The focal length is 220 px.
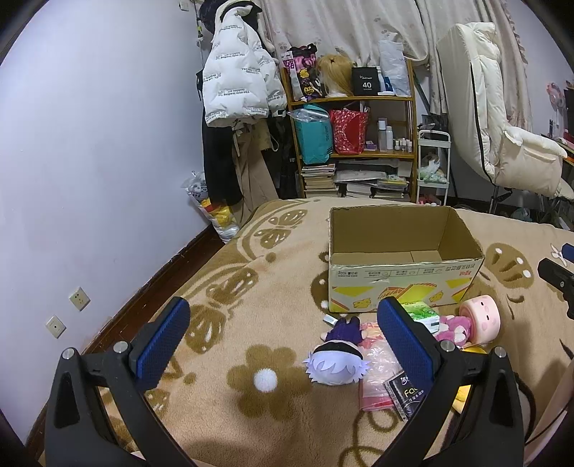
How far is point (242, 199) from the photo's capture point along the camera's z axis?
50.16 inches

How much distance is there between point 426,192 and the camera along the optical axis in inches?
47.01

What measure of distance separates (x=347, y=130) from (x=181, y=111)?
3.182ft

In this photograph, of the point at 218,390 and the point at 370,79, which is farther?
the point at 370,79

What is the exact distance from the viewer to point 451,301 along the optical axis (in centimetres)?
28.6

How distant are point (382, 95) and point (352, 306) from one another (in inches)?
42.39

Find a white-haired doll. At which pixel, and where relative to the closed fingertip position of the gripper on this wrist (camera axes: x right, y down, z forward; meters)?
(335, 359), offset (0.062, 0.115, 0.100)

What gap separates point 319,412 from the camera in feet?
0.68

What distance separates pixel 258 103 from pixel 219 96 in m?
0.18

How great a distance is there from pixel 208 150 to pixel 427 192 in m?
1.34

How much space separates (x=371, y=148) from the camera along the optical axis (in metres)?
1.16

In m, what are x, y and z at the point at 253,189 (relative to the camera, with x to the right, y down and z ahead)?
(-0.180, -0.267, 1.280)

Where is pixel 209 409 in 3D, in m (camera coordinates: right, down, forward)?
(-0.101, 0.237, 0.217)

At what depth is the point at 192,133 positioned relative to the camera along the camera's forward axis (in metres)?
1.18

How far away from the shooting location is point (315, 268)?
0.43 m

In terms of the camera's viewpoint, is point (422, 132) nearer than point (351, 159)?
Yes

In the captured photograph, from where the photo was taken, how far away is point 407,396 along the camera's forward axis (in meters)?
0.18

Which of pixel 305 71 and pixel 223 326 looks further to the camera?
pixel 305 71
